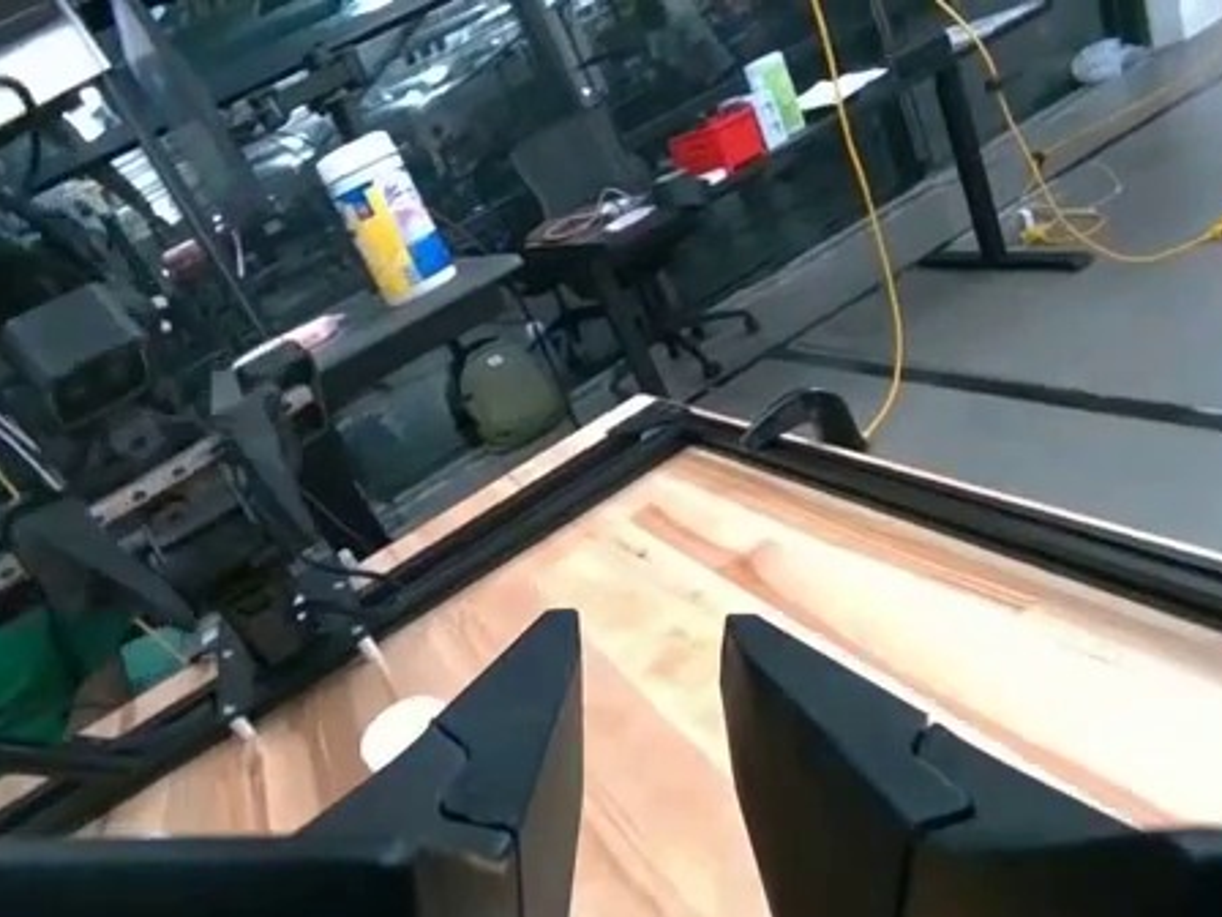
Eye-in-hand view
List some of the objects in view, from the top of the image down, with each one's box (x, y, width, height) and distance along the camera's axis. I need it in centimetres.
black desk: [709, 0, 382, 270]; 262.9 cm
green and white box: [745, 52, 60, 95]; 240.9 cm
red plastic bin: [668, 106, 96, 69]; 235.8 cm
black office chair: [513, 106, 245, 273]; 350.5 cm
black desk: [524, 207, 169, 189]; 252.6 cm
dark green backpack: [447, 338, 120, 112]; 360.1 cm

